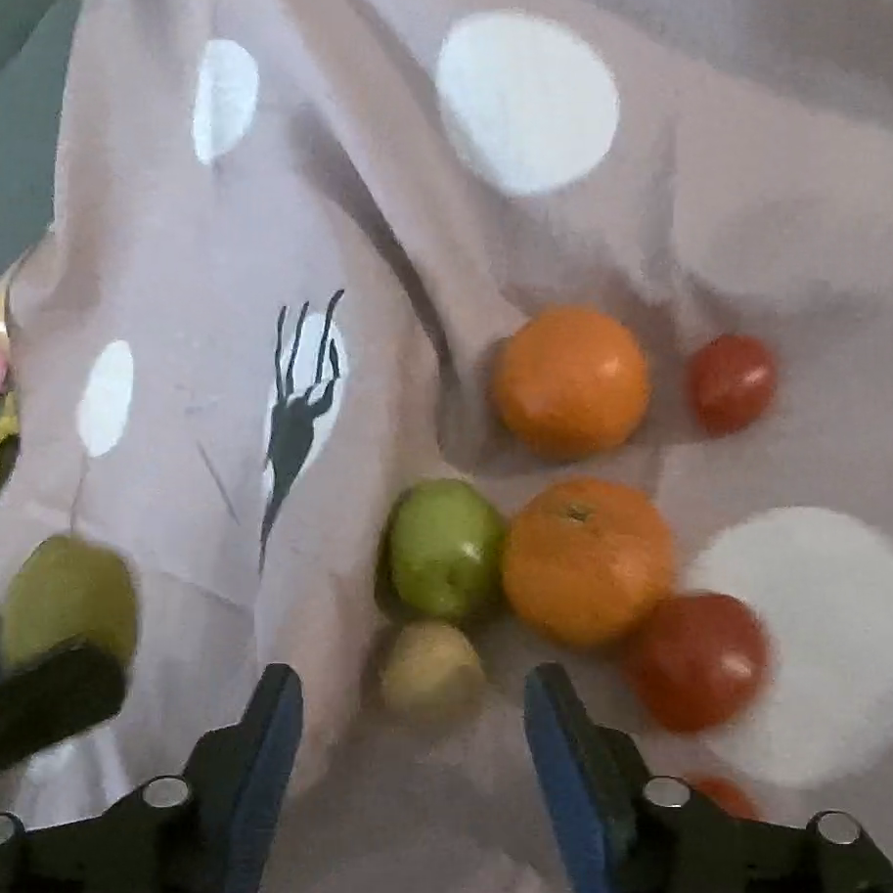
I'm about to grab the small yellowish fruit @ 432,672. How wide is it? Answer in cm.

2.6 centimetres

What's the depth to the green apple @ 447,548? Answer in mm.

It's about 148 millimetres away.

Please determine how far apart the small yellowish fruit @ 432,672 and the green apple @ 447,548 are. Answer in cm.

I get 3.1 centimetres.

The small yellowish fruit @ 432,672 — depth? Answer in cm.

About 14.0 centimetres.

